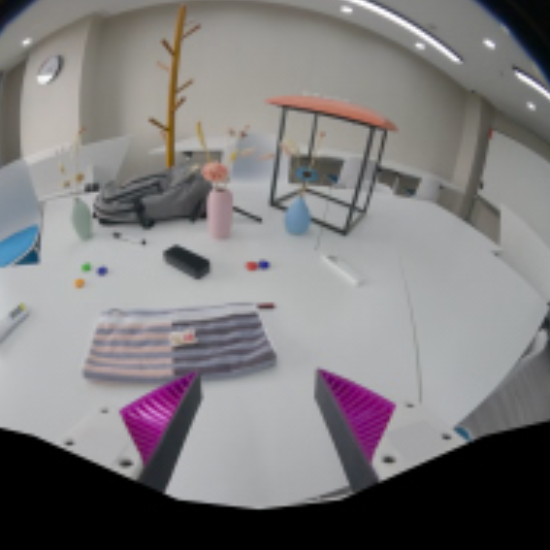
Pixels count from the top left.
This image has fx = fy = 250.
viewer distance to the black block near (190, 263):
60 cm
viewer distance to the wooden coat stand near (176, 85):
96 cm
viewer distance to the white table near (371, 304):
62 cm
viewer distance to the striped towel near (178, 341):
44 cm
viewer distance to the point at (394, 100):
244 cm
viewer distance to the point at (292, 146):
72 cm
